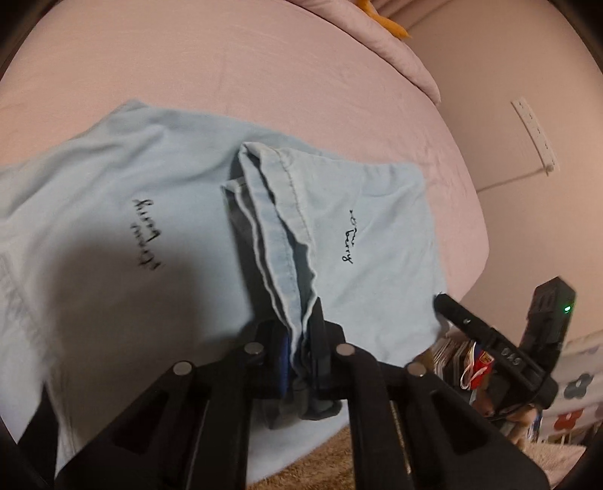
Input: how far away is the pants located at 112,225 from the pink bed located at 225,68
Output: 14.7 centimetres.
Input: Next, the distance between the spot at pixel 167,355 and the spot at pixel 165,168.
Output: 8.8 centimetres.
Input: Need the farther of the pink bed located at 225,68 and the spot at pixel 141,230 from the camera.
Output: The pink bed located at 225,68.
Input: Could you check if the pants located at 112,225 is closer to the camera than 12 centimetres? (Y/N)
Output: Y.
